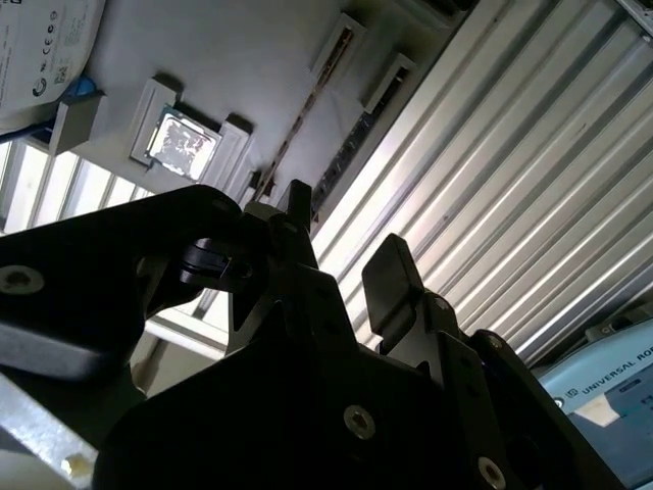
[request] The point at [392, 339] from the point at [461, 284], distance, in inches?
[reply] 8.5
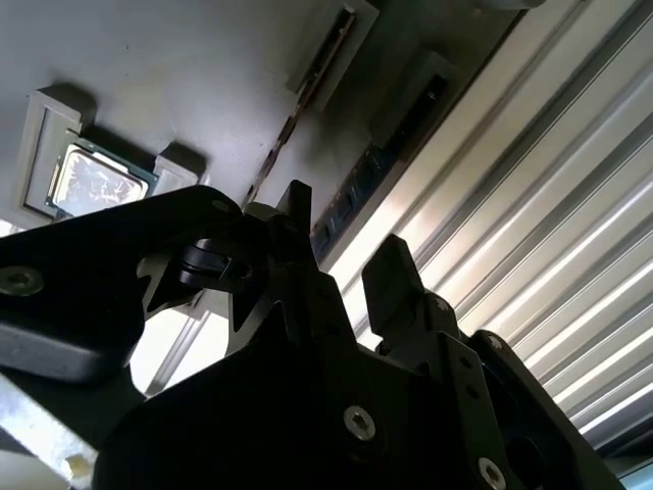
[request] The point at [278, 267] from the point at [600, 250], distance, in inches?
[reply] 6.9
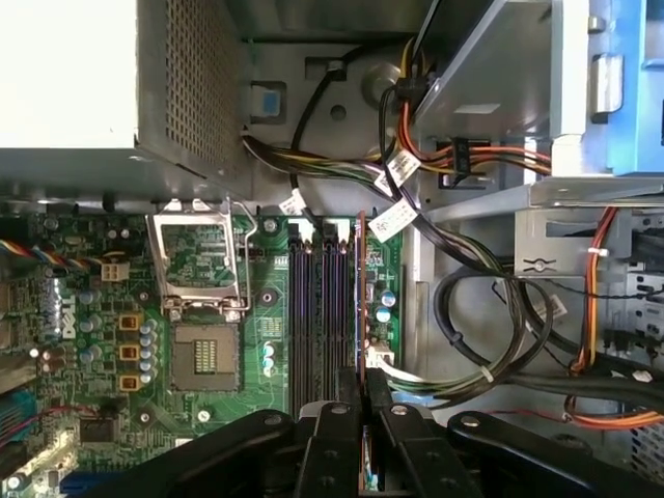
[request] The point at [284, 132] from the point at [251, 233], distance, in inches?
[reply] 2.8
